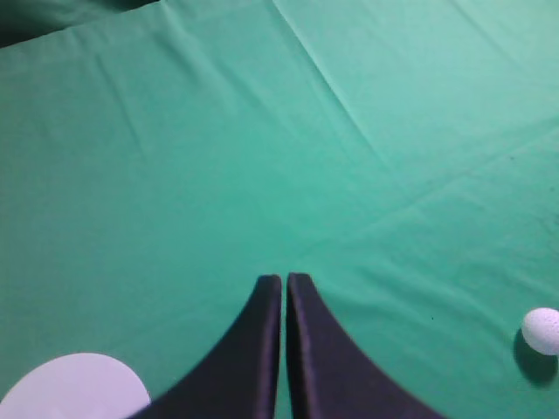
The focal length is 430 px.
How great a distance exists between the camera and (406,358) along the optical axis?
0.387 metres

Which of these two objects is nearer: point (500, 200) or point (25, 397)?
point (25, 397)

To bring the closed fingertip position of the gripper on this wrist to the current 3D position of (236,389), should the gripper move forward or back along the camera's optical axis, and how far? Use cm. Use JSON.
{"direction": "back", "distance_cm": 5.3}

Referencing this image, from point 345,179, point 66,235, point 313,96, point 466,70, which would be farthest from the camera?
point 466,70

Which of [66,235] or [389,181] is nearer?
[66,235]

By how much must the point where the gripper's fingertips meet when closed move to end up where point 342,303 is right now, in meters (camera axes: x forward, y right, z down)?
(0.282, 0.057, 0.070)

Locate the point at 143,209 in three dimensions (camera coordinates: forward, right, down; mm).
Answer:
(427, -135, 15)

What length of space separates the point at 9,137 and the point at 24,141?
16 millimetres

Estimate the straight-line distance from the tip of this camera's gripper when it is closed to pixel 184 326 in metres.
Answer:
0.289

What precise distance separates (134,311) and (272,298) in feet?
1.057

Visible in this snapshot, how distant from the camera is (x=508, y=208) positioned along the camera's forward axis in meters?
0.459

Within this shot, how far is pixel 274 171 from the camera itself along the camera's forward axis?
0.456 metres

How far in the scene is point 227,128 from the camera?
18.67 inches

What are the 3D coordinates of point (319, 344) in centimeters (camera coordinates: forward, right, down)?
(8.2, 0.8, 2.9)

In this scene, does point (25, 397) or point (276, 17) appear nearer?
point (25, 397)

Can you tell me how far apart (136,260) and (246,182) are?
13.2 cm

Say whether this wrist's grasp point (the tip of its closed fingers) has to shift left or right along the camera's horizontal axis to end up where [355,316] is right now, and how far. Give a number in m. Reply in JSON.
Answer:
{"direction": "right", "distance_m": 0.067}

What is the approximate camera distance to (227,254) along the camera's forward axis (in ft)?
1.357

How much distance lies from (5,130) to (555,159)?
599mm

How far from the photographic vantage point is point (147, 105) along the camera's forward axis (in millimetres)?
478

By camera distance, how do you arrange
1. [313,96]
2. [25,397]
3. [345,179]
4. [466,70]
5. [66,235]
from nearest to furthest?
[25,397] < [66,235] < [345,179] < [313,96] < [466,70]

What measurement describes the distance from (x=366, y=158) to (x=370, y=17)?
0.214 meters

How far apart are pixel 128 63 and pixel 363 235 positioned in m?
0.330

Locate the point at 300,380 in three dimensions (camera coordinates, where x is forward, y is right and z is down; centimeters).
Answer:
(7.8, 0.4, 3.4)

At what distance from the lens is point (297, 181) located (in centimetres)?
45.4

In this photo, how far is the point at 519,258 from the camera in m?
0.436

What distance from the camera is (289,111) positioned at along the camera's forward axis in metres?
0.491
